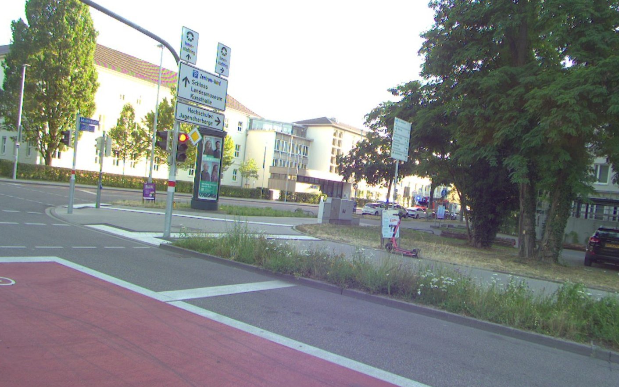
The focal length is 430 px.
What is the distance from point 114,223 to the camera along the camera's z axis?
14.9 metres

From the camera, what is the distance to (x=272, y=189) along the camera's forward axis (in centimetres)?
6774

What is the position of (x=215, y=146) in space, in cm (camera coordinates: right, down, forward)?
(-520, -249, 2445)

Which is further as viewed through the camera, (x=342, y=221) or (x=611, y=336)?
(x=342, y=221)

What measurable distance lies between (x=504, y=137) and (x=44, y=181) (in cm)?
3651

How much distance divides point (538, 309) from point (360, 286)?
3057 mm

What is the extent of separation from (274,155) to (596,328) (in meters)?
69.9

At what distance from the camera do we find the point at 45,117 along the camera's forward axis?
37.9m

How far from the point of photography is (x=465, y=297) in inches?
292

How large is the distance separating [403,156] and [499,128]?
3302 mm

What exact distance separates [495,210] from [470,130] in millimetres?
5934

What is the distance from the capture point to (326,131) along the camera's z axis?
7905 centimetres

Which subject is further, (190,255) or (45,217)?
(45,217)

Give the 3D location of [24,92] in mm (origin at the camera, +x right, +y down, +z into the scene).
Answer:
(-24010, -8156, 37936)

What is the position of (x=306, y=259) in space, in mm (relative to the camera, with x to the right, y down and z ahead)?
(-58, 1404, 9543)

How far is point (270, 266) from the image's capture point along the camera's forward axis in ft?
30.1

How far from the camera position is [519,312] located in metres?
6.73

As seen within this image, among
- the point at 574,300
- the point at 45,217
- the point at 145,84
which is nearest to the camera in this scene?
the point at 574,300

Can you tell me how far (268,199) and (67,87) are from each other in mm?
26058

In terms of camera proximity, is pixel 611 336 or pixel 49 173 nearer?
pixel 611 336

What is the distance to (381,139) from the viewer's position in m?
38.3

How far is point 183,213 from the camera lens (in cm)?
2204

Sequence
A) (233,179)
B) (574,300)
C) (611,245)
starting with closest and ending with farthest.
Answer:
(574,300) → (611,245) → (233,179)
